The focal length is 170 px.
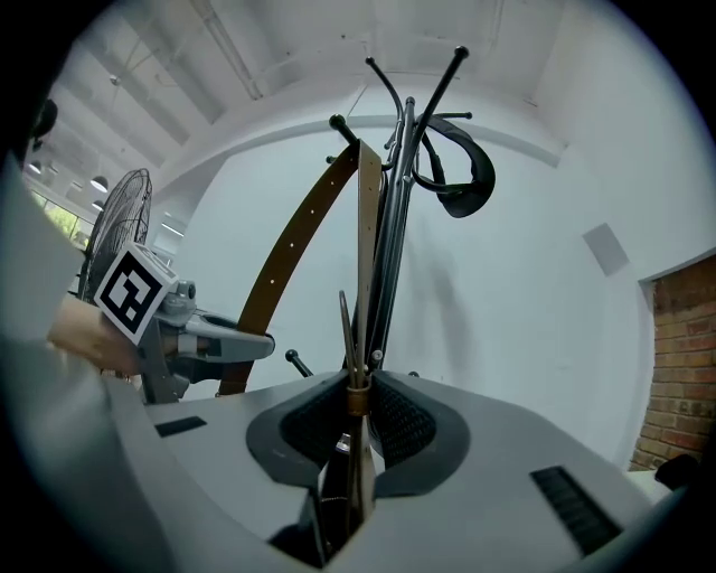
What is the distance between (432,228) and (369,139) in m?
0.614

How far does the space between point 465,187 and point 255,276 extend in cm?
69.6

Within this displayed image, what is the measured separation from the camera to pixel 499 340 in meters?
0.397

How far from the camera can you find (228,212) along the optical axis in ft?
2.464

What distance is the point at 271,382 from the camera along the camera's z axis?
1.565 ft

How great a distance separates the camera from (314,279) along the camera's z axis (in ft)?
1.780

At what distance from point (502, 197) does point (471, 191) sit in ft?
1.687

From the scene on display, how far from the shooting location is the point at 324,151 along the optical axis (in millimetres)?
725

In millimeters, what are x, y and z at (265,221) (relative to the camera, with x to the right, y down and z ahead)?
(-416, -292, 661)

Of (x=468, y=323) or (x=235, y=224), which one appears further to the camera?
(x=235, y=224)

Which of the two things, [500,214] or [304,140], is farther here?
[304,140]

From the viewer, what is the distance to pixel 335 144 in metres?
0.730

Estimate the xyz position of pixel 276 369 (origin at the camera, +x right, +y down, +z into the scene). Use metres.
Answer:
(-0.270, 0.268, 0.485)

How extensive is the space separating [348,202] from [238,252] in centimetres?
52.4

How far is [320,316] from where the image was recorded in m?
0.506

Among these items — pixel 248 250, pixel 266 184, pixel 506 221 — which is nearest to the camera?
pixel 506 221

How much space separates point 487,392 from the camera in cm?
36.6

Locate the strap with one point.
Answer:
(366, 259)
